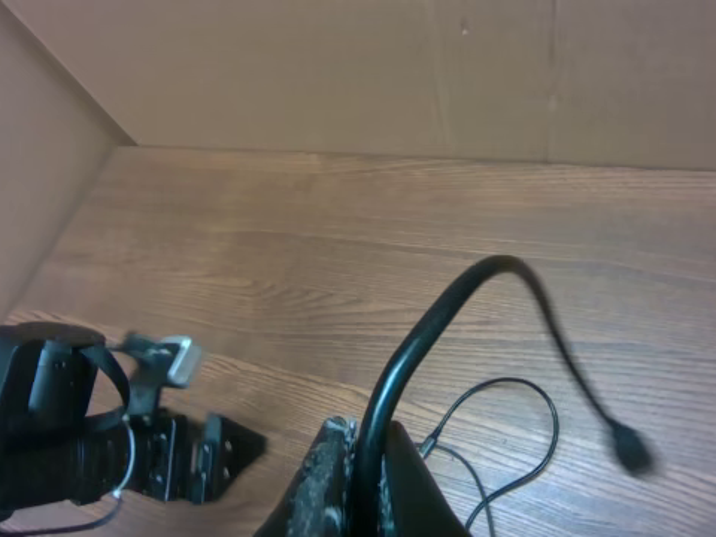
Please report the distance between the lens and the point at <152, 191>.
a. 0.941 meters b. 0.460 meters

a.

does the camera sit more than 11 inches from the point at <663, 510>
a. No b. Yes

b.

